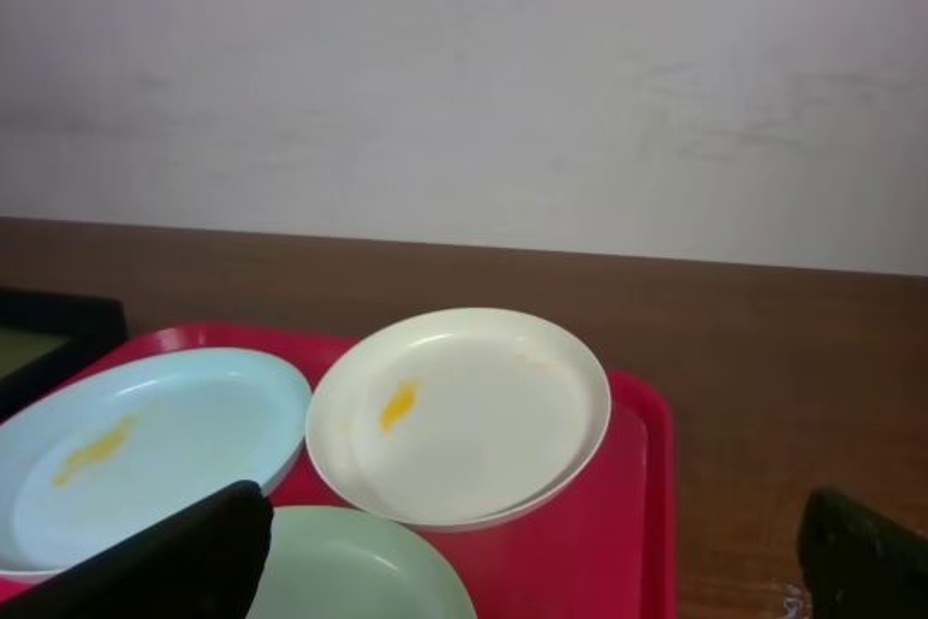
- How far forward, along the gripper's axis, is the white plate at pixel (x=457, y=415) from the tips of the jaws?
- Looks like 23.2 cm.
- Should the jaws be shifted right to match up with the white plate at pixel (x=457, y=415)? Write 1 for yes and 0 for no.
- 0
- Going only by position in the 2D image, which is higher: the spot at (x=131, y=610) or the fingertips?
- The fingertips are higher in the 2D image.
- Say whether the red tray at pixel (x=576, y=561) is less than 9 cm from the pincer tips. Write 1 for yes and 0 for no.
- 0
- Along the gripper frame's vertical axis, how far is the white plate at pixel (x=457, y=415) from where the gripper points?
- The gripper should go 14.5 cm down.
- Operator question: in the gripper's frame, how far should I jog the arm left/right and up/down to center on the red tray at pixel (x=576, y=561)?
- You'd move 2.2 cm right and 16.2 cm down.
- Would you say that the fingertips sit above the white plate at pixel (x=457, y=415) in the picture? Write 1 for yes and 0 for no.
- 0.
